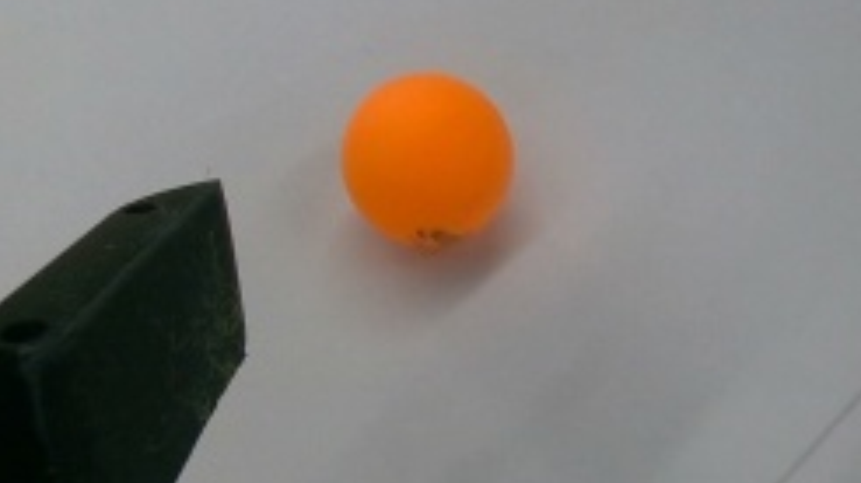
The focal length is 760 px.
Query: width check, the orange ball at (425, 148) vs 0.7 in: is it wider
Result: Yes.
